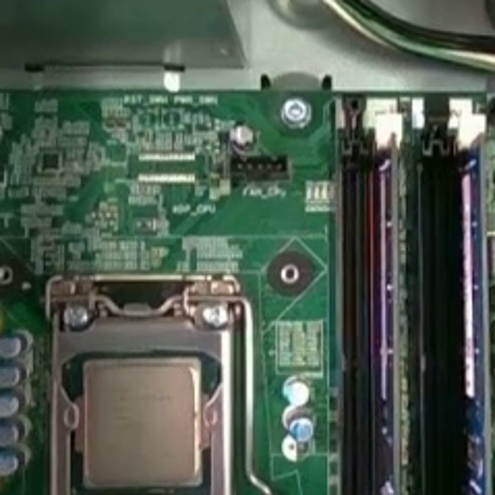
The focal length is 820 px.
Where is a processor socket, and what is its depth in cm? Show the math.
Pixel: (146, 429)
Edge pixels: (138, 356), (142, 486)
Size in the image = sqrt((142 - 138)^2 + (486 - 356)^2) = 130 px
True size ≈ 3.3 cm
Depth = focal length * true size / size in the image = 820 * 3.3 / 130 = 20.8 cm
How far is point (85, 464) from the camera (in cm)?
20.7
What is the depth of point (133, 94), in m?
0.221
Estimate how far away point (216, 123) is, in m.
0.221
